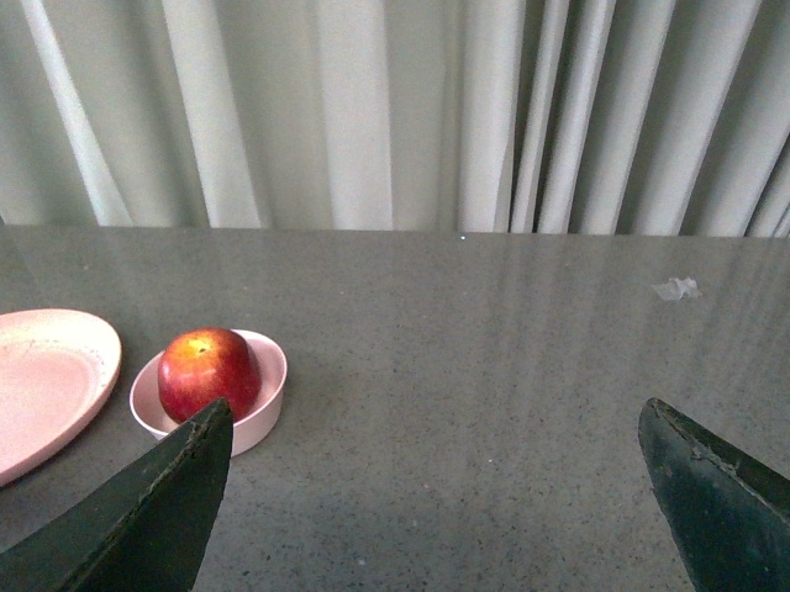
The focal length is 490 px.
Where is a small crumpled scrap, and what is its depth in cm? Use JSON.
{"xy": [675, 289], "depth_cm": 57.3}
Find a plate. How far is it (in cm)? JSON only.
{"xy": [51, 384], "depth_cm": 43.1}
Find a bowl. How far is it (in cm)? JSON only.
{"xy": [263, 407], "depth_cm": 35.5}
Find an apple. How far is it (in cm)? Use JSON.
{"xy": [209, 373], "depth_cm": 35.3}
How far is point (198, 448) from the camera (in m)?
0.083
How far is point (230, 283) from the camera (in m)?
0.583
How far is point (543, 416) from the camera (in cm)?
40.7
